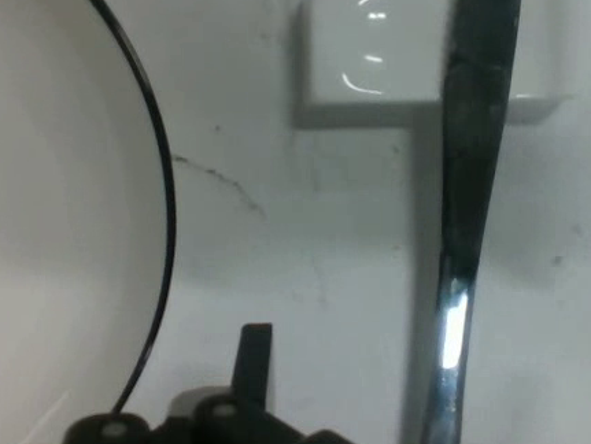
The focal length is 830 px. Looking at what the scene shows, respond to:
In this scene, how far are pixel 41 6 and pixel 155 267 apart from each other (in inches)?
2.86

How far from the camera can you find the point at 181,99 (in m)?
0.23

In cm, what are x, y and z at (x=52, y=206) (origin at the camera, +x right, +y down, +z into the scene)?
(-6.5, -0.4, 22.4)

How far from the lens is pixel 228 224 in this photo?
0.23 meters

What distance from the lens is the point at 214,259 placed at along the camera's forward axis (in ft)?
0.75

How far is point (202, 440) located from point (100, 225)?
10.9 centimetres

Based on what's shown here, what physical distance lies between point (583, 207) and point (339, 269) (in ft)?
0.23

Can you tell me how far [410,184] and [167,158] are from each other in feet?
0.23

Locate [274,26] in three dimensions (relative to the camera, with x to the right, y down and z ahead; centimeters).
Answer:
(-0.6, -5.3, 22.5)

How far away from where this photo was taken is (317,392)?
0.23 metres

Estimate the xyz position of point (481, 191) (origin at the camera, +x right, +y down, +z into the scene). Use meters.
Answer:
(0.050, -0.008, 0.221)

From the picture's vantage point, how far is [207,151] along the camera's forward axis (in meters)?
0.23

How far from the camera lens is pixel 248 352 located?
15.9 centimetres

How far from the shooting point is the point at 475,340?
23.2 centimetres

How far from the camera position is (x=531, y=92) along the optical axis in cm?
21.2

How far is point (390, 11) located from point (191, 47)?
55 millimetres

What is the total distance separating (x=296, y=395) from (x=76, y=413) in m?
0.06

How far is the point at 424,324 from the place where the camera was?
23.2cm
